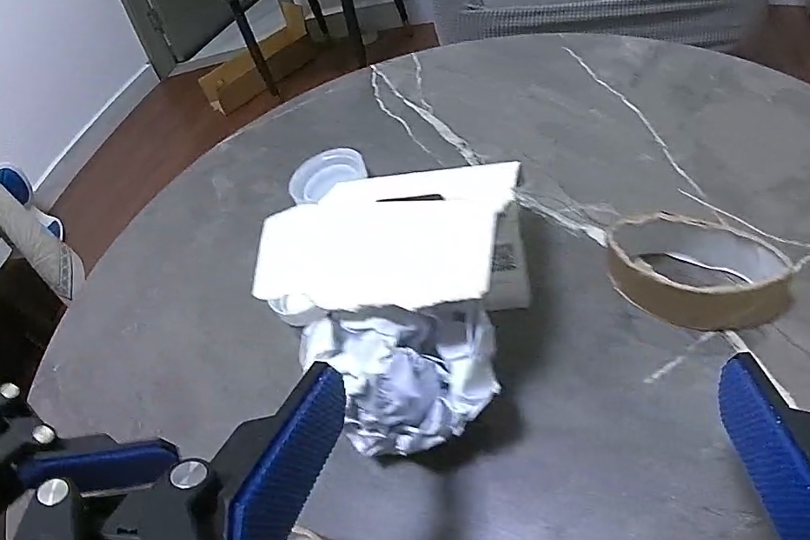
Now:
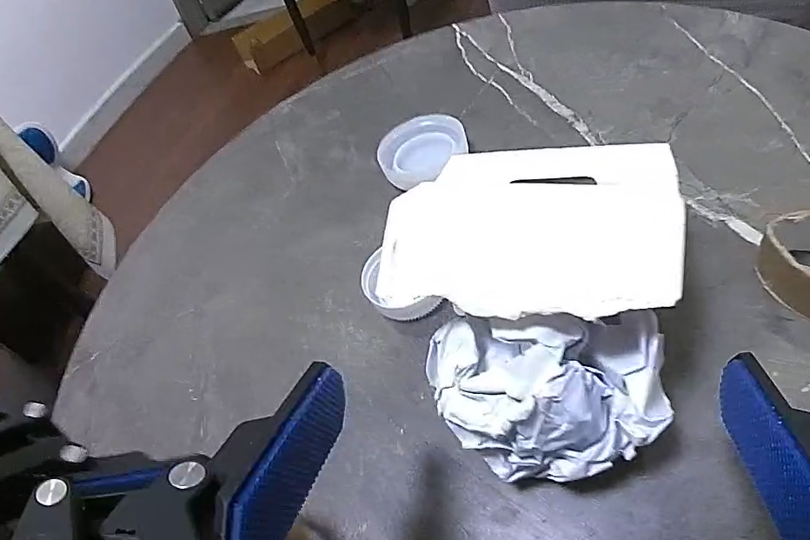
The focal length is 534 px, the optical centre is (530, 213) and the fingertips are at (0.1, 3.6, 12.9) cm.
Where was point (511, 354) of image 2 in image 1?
[355, 341]
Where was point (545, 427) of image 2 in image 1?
[379, 402]
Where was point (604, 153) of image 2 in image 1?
[459, 173]
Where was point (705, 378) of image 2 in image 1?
[558, 370]
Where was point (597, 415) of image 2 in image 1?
[428, 394]
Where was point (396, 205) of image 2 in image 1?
[271, 221]
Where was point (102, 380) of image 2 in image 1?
[62, 389]
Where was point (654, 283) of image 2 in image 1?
[465, 279]
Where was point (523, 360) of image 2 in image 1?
[361, 345]
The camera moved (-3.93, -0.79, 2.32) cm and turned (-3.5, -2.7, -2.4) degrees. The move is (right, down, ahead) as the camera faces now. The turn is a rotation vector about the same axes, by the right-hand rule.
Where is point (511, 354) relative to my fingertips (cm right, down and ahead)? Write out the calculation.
Same point in image 1: (355, 341)
Lens distortion: too large to triangulate
Estimated depth: about 12.4 cm
Right of the camera = (x - centre x) * depth / focal length = (511 - 530) * 12.4 / 534 = -0.4 cm
Down from the camera = (y - centre y) * depth / focal length = (354 - 213) * 12.4 / 534 = 3.3 cm
Offset = (right, down, depth) - fingertips = (-0.4, 3.3, 12.4) - (0.1, 3.6, 12.9) = (-0.5, -0.3, -0.5) cm
Would closing now pinch that exact spot? yes
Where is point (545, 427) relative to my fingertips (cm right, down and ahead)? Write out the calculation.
Same point in image 1: (379, 402)
Lens distortion: too large to triangulate
Estimated depth: about 11.5 cm
Right of the camera: about 0.3 cm
Down from the camera: about 4.9 cm
Offset = (right, down, depth) - fingertips = (0.3, 4.9, 11.5) - (0.1, 3.6, 12.9) = (0.2, 1.3, -1.4) cm
Would closing now pinch that exact spot? yes
